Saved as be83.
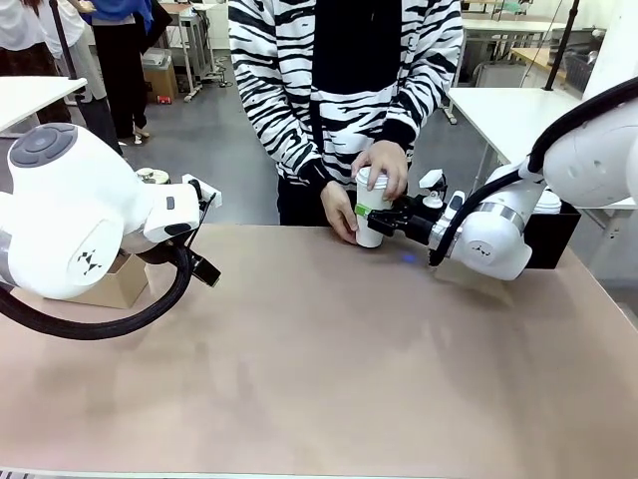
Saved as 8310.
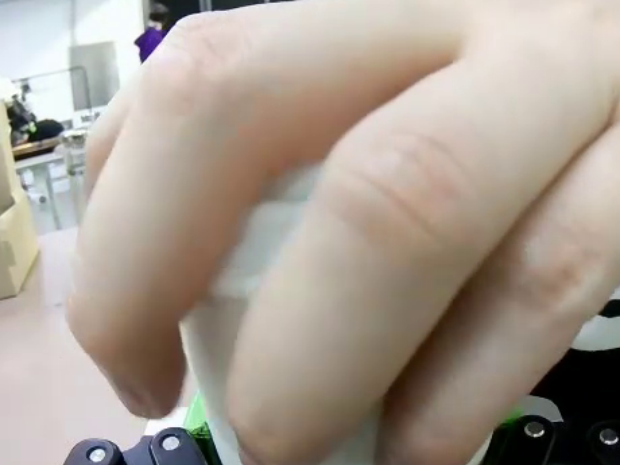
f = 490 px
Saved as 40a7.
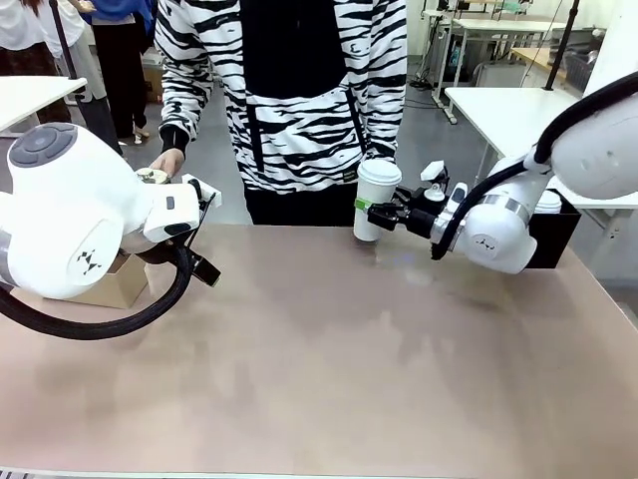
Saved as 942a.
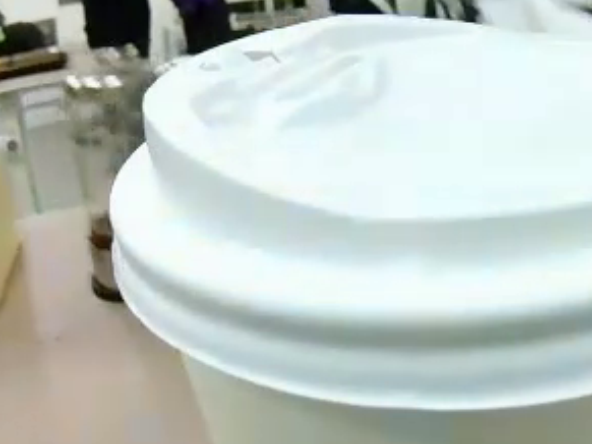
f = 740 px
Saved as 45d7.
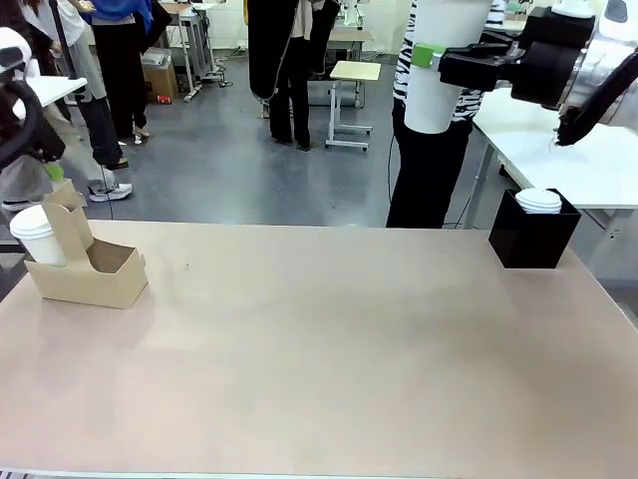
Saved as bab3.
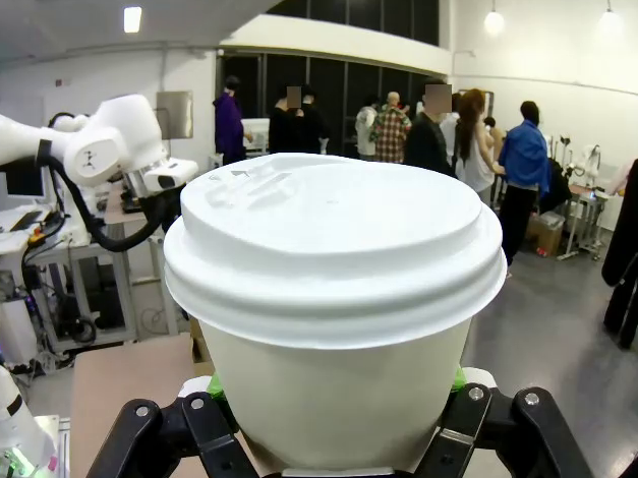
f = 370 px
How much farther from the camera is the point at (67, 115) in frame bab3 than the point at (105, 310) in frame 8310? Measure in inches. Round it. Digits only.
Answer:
62
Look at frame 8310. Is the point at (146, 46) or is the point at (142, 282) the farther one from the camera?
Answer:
point at (146, 46)
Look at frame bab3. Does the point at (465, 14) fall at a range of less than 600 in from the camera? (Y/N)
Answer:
Y
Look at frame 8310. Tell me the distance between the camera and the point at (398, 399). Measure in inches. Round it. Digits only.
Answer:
3
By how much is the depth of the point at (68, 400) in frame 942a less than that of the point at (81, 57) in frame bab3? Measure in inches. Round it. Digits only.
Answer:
169
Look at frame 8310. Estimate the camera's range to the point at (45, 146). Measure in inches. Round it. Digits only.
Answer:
72
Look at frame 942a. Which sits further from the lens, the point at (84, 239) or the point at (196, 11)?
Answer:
point at (196, 11)
